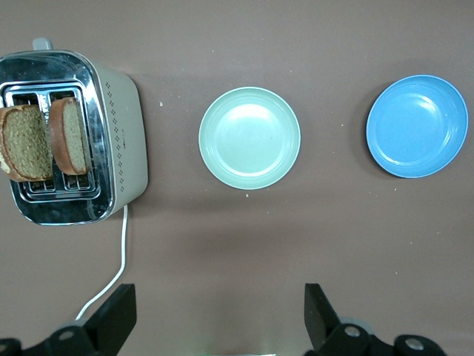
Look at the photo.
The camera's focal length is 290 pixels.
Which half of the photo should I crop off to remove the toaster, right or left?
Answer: Left
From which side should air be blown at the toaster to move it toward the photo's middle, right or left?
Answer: Left
